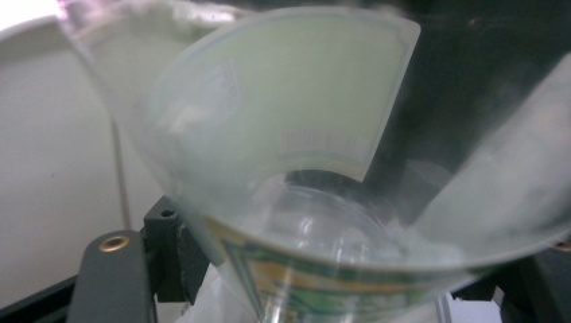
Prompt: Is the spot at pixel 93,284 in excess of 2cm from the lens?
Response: yes

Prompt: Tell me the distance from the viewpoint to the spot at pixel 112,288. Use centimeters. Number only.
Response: 5.2

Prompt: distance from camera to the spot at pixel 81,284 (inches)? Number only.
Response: 2.1

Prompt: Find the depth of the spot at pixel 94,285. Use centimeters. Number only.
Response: 5.3

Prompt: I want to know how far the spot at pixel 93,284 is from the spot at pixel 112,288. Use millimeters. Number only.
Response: 4

